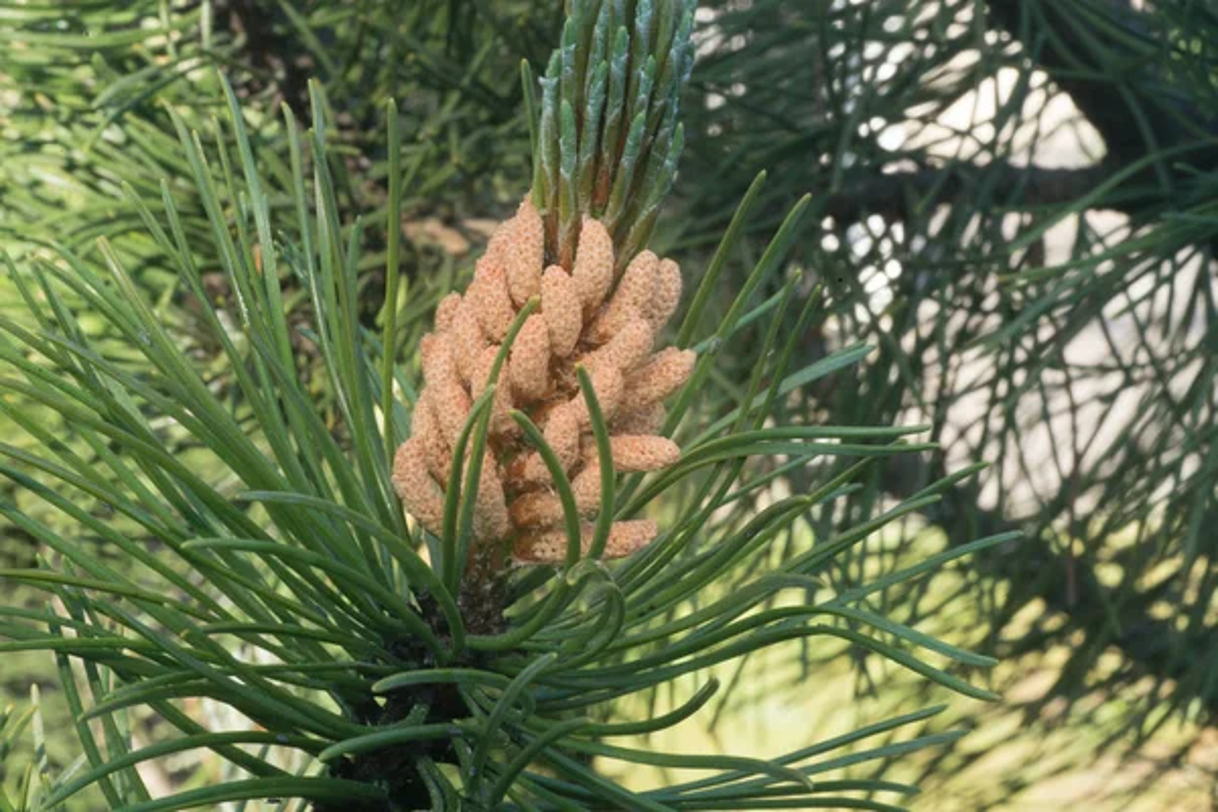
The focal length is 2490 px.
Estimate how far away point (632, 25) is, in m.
0.359
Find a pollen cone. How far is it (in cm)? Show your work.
Position in the image: (549, 386)
Endpoints: (484, 545), (605, 232)
Apparent size = √((605 − 484)² + (545 − 232)²) = 336 px
Physical size ≈ 5.0 cm
Distance = focal length × physical size / apparent size = 2490 × 5.0 / 336 = 37.1 cm
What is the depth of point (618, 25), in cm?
35.6
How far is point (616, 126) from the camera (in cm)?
36.2
